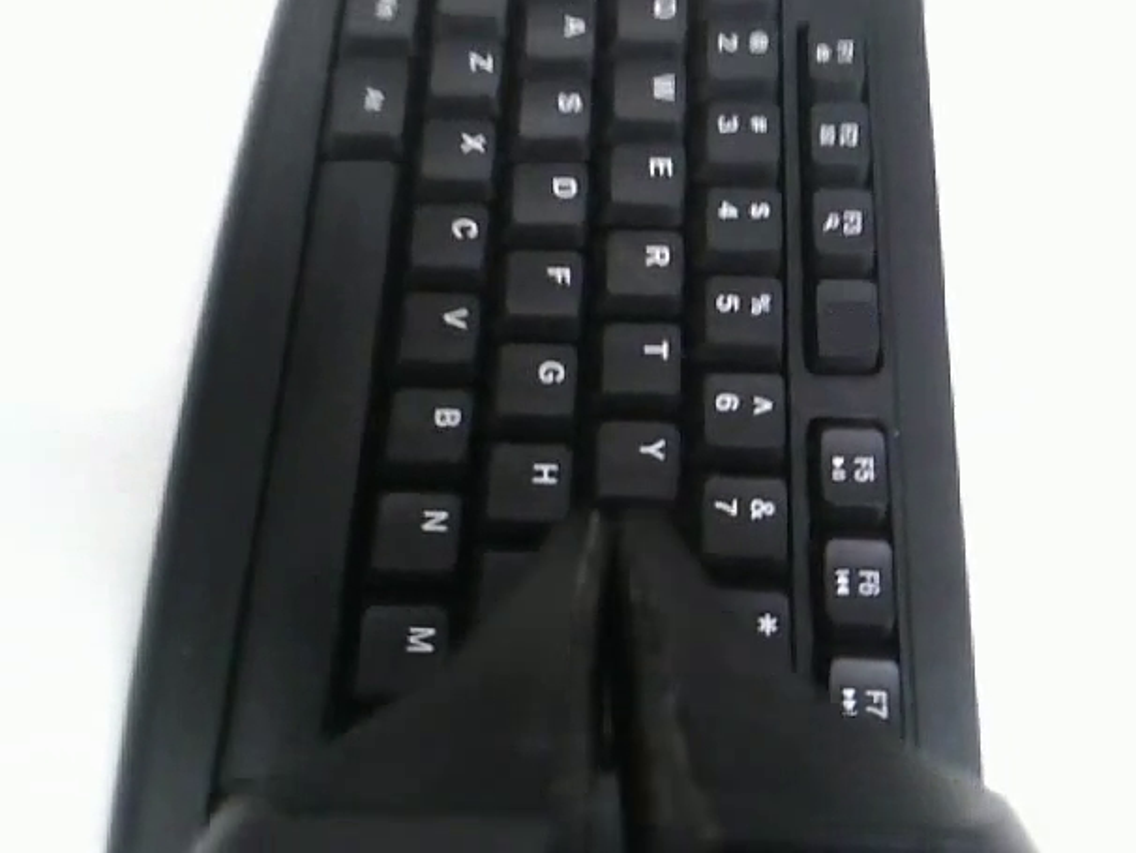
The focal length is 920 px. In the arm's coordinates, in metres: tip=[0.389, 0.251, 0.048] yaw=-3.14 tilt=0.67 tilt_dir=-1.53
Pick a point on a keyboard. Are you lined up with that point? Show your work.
Keyboard: at (582, 235)
Where the gripper would land if lowered straight down: (609, 633)
Offset right in the image ≈ -0.007 m
Offset up in the image ≈ 0.074 m
Image right, in the arm's axes = (cos(yaw), sin(yaw)) = (cos(-3.14), sin(-3.14)) = (-1.000, -0.002)
Image up, in the arm's axes = (-sin(yaw), cos(yaw)) = (0.002, -1.000)
Move = offset right · image right + offset up · image up = -0.007 · (-1.000, -0.002) + 0.074 · (0.002, -1.000) = (0.007, -0.074) m
New position = tip + move = (0.389, 0.251) + (0.007, -0.074) = (0.396, 0.177) m
Length of the move = √(0.007² + (-0.074)²) = 0.074 m
Lined up (within 0.02 m)? 0.074 ≥ 0.02, so no
